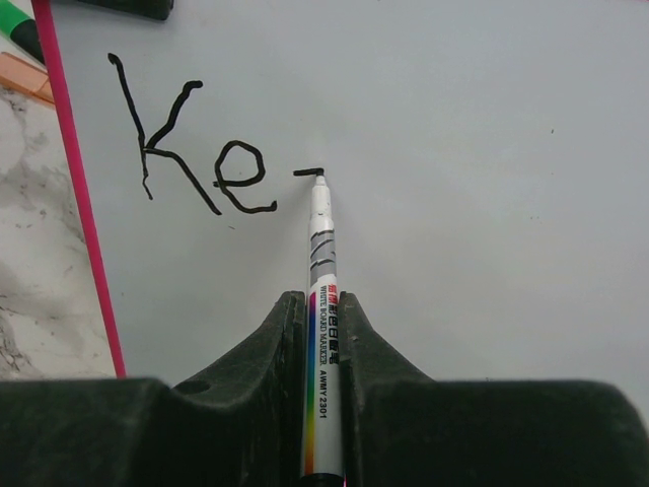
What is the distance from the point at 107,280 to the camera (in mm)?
229

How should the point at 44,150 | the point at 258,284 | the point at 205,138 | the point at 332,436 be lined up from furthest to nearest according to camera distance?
1. the point at 44,150
2. the point at 258,284
3. the point at 205,138
4. the point at 332,436

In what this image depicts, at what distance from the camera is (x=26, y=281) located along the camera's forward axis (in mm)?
347

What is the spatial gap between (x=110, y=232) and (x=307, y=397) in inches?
5.72

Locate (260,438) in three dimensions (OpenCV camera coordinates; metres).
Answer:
(-0.009, 0.027, 0.061)

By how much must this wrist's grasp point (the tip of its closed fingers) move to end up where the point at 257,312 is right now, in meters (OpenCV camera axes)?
(-0.037, 0.019, 0.097)

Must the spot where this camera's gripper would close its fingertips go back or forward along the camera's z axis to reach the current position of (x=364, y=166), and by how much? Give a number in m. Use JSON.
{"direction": "forward", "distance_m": 0.047}

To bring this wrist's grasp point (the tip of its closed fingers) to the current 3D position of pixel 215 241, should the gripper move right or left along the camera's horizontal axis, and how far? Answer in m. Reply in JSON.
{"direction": "left", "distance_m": 0.053}

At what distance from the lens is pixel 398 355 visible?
0.295ft

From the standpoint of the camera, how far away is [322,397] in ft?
0.374

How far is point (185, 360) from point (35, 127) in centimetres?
26.3

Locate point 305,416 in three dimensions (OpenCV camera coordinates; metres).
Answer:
(-0.005, 0.044, 0.111)

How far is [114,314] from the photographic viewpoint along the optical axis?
24.3 centimetres

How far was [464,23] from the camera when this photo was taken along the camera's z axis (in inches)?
6.40

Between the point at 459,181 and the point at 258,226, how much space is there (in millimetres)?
97

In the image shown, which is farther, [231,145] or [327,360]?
[231,145]

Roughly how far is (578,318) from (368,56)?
0.652 ft

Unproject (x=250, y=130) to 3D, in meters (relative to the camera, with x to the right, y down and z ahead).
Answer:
(-0.031, -0.047, 0.185)

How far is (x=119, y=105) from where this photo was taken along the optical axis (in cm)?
17.8

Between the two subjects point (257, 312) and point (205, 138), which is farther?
point (257, 312)

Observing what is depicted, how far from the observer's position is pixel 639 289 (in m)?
0.244

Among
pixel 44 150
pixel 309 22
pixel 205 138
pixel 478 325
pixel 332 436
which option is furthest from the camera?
pixel 44 150

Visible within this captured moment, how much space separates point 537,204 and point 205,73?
6.35 inches

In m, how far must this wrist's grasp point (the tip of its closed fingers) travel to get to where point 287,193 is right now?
0.071

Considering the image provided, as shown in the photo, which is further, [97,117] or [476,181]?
[476,181]

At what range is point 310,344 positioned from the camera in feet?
0.421

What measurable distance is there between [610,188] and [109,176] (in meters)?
0.232
